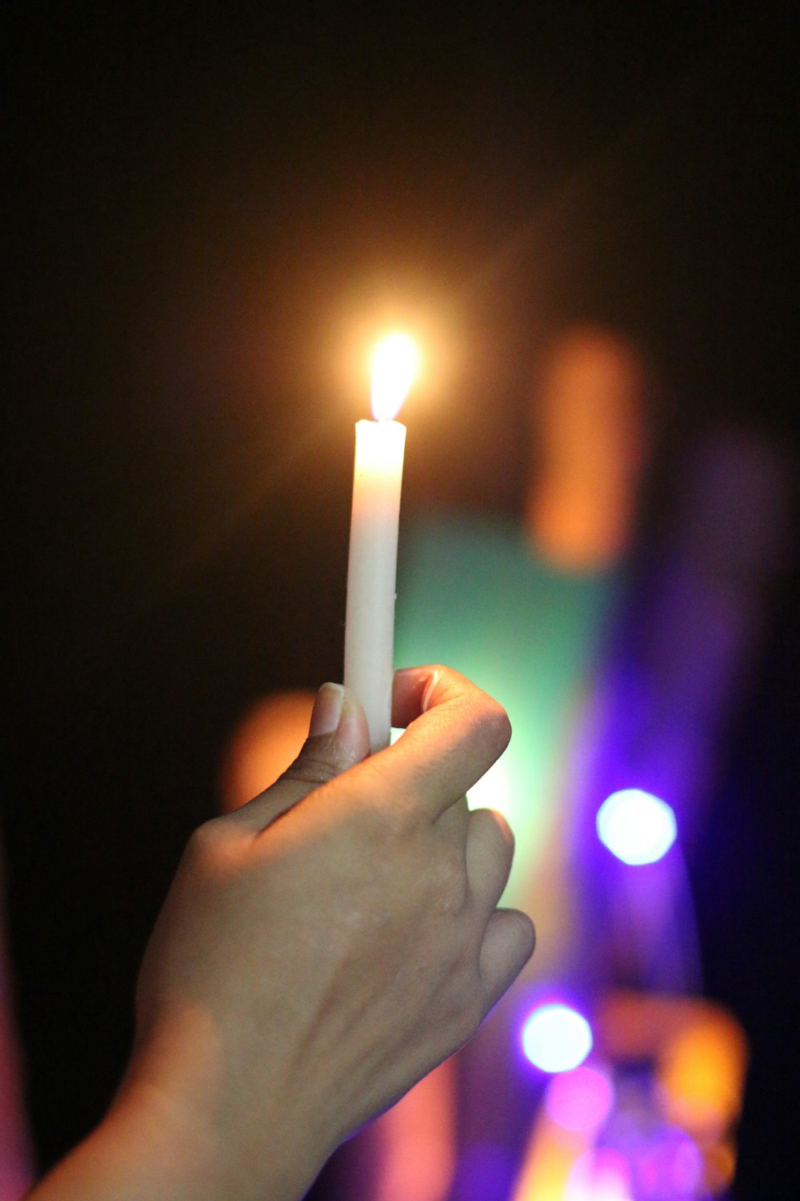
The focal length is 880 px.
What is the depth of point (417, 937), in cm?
23.4
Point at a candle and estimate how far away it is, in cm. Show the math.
Location: (377, 540)
Edges: (374, 749), (391, 334)
Apparent size = sqrt((391 - 374)^2 + (749 - 334)^2) = 415 px
Physical size ≈ 11.3 cm
Distance from the camera = focal length * physical size / apparent size = 880 * 11.3 / 415 = 24.0 cm
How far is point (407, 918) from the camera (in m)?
0.228
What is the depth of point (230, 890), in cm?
21.5
